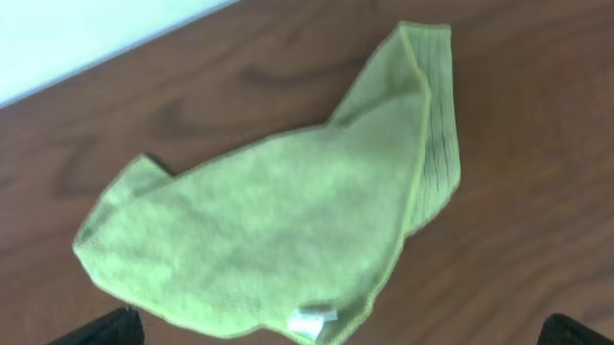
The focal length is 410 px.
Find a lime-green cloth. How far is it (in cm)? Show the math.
Pixel: (253, 239)
Edge pixels: (136, 305), (456, 142)
Apparent span = √((456 − 136)² + (305 − 142)²) = 359 px
Physical span ≈ 24.0 cm
Distance from the camera = focal length × physical span / apparent span = 410 × 24.0 / 359 = 27.4 cm
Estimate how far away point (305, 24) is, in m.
0.319
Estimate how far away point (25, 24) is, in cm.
29.5
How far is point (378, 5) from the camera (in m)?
0.316
